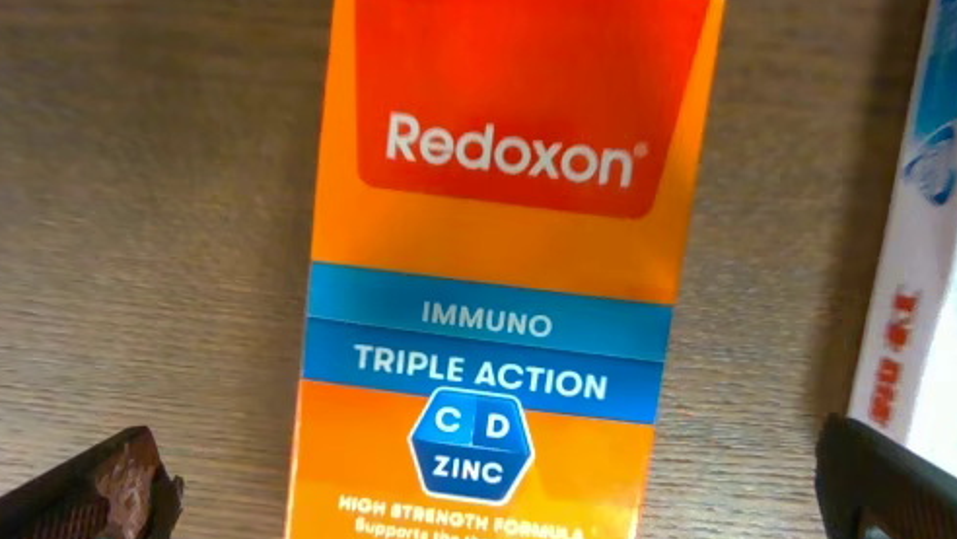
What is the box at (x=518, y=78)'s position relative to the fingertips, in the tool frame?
Right by 1.0 centimetres, then up by 4.9 centimetres, then forward by 4.1 centimetres.

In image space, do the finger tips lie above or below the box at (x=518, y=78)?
Below.

